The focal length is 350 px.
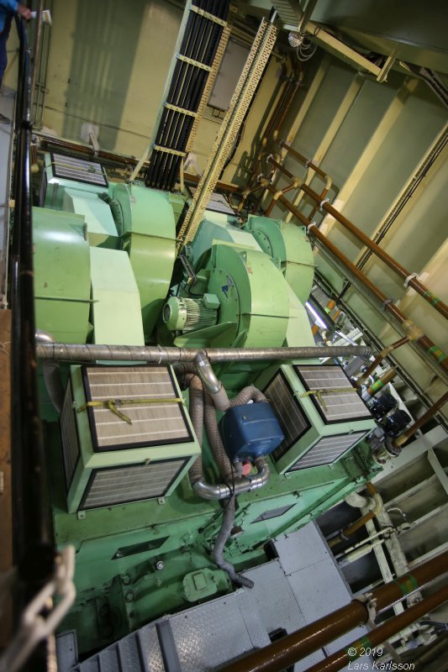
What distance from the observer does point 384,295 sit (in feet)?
17.0

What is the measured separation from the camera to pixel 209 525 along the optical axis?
3.20m

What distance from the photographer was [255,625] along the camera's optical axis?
341 centimetres

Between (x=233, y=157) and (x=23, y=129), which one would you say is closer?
(x=23, y=129)

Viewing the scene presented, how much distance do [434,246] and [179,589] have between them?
17.1 ft

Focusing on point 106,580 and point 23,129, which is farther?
point 106,580

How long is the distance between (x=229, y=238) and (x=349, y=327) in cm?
321

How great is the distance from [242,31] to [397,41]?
15.7ft

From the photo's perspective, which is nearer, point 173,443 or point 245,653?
point 173,443

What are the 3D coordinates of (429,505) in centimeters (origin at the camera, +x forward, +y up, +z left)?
(502, -240, -291)

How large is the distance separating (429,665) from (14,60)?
10219mm

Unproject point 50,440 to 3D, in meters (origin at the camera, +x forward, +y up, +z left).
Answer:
(2.68, -0.79, 1.32)

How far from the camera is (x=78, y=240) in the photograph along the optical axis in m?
2.72

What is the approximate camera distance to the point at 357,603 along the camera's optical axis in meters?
1.43

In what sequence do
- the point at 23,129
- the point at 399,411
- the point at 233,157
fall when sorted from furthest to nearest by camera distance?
the point at 233,157, the point at 399,411, the point at 23,129

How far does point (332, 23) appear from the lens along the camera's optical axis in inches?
171

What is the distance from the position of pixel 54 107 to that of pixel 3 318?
691 cm

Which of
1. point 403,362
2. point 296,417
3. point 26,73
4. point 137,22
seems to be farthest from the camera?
point 137,22

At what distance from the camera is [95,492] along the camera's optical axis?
2229 millimetres

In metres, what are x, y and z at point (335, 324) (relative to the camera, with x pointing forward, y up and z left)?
(6.00, 0.19, -1.90)

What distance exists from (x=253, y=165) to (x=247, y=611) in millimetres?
8536

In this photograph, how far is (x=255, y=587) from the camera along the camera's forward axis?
406 cm

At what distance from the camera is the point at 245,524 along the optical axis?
3574 millimetres
